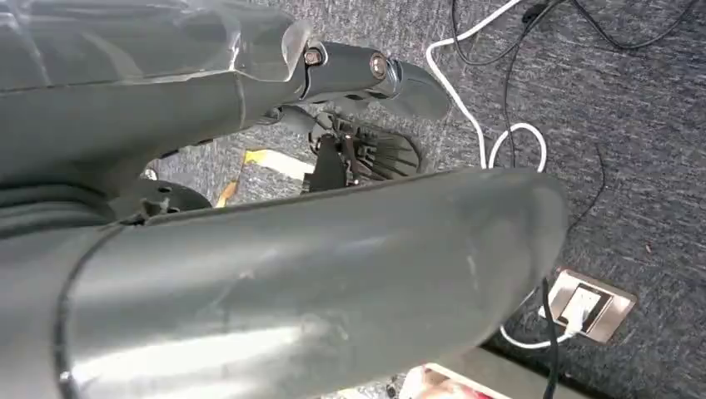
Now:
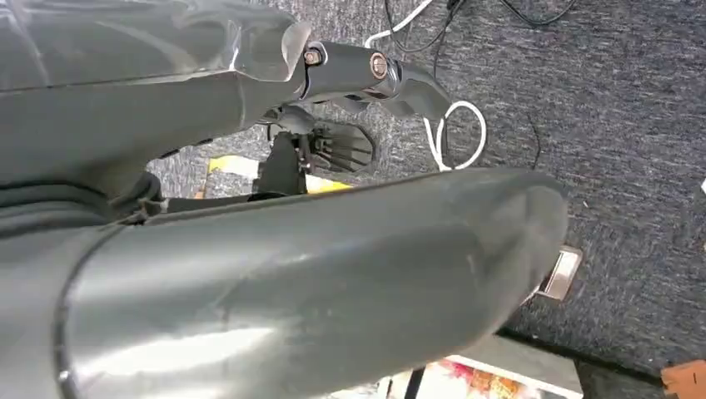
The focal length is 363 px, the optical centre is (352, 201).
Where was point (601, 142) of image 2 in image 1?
[678, 185]
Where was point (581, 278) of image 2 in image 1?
[630, 325]
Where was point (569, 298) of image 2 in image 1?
[612, 342]
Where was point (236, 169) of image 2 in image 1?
[272, 165]
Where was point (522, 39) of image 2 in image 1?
[603, 62]
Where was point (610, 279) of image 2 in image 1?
[664, 330]
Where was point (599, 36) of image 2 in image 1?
[697, 68]
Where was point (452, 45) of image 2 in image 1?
[521, 61]
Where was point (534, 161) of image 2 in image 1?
[596, 196]
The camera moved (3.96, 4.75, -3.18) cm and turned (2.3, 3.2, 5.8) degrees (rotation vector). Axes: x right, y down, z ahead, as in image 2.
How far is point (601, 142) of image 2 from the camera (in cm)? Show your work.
Match in image 1: (678, 185)
Lens distortion: small
Without the rotation = (678, 185) rotated by (-2.3, -3.2, -5.8) degrees = (640, 170)
Shift in x = 640 - 601 = 39 px
Pixels from centre = 640 - 352 = 288 px
Depth = (focal length × move right - pixels from centre × move ahead) / shift = (363 × 3.96 - 288 × (-3.18)) / 39 = (1437.48 - (-915.84)) / 39 = 2353.32 / 39 = 60.3 cm
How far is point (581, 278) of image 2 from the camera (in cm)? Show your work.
Match in image 1: (630, 325)
Lens distortion: small
Without the rotation = (630, 325) rotated by (-2.3, -3.2, -5.8) degrees = (614, 309)
Shift in x = 614 - 581 = 33 px
Pixels from centre = 614 - 352 = 262 px
Depth = (focal length × move right - pixels from centre × move ahead) / shift = (363 × 3.96 - 262 × (-3.18)) / 33 = (1437.48 - (-833.16)) / 33 = 2270.64 / 33 = 68.8 cm
